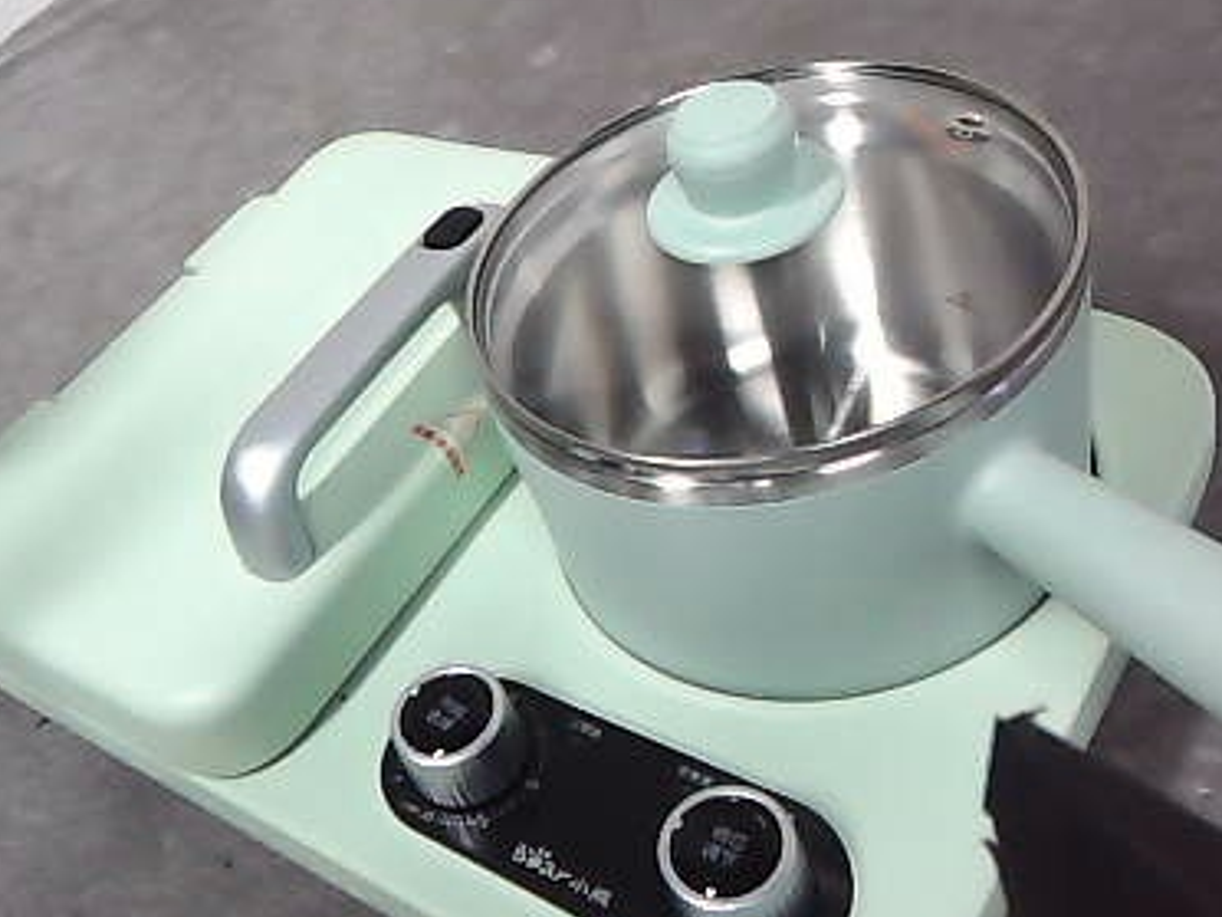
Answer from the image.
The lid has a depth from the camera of 37 cm.
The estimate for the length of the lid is 15 cm.
